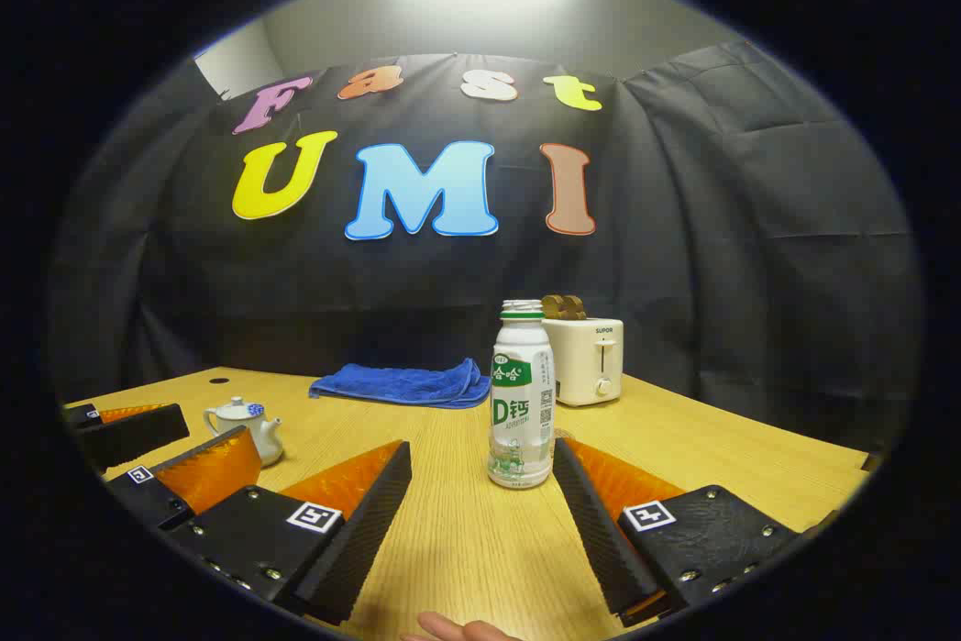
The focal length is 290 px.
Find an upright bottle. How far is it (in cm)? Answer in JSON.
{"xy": [522, 403], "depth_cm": 23.7}
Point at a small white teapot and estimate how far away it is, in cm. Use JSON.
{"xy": [270, 444], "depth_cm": 23.5}
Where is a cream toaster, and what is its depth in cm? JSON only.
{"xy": [589, 359], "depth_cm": 46.1}
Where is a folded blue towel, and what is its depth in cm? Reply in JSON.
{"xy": [403, 385], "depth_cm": 52.4}
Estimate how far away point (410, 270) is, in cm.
63.3
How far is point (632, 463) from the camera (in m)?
0.271
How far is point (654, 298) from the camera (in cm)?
68.8
